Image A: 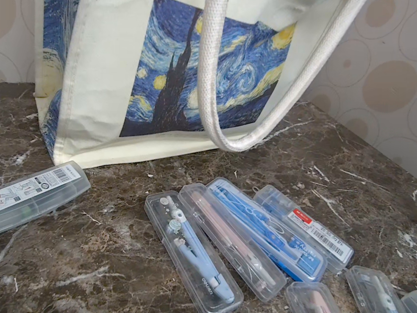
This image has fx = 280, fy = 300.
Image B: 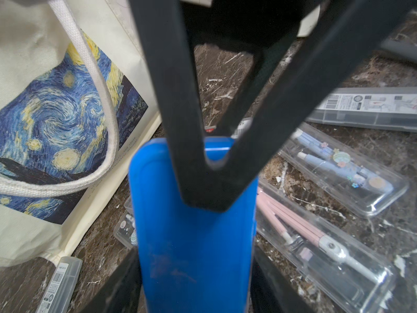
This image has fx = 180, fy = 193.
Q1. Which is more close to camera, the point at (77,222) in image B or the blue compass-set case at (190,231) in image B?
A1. It looks like the blue compass-set case at (190,231) in image B is nearer.

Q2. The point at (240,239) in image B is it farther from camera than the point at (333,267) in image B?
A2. No.

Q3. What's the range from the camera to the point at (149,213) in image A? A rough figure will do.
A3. That's 0.31 meters.

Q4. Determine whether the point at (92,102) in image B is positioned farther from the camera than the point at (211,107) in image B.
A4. No.

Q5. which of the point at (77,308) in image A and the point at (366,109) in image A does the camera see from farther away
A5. The point at (366,109) in image A is further away.

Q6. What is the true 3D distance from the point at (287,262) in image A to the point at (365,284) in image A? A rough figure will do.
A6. It comes to 0.09 meters.

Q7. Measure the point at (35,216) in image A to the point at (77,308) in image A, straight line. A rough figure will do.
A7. Around 0.10 meters.

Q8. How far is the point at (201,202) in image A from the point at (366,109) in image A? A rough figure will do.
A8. They're about 0.60 meters apart.

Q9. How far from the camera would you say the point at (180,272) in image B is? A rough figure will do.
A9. The point at (180,272) in image B sits about 0.07 meters away.

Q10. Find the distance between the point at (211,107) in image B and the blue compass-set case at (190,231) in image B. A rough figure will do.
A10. They're about 0.29 meters apart.

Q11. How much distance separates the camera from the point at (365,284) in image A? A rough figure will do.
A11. The camera is 0.34 meters from the point at (365,284) in image A.

